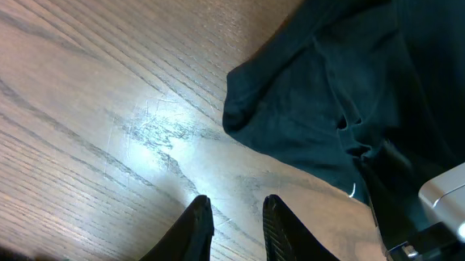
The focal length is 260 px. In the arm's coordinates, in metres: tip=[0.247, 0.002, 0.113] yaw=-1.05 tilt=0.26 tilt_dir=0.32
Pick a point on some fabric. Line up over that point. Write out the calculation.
Fabric: pixel (369, 76)
Where the gripper would land: (229, 126)
Gap right in the picture ≈ 0.112 m
Gap up in the picture ≈ 0.042 m
Picture right, in the arm's axes = (cos(yaw), sin(yaw)) = (cos(-1.05), sin(-1.05)) = (0.498, -0.867)
Picture up, in the arm's axes = (-sin(yaw), cos(yaw)) = (0.867, 0.498)
Move = gap right × picture right + gap up × picture up = 0.112 × (0.498, -0.867) + 0.042 × (0.867, 0.498) = (0.092, -0.076) m
Target = tip + move = (0.247, 0.002) + (0.092, -0.076) = (0.339, -0.074) m
Distance to move = √(0.092² + (-0.076)²) = 0.119 m
Lined up before moving (within 0.02 m)? 0.119 ≥ 0.02, so no
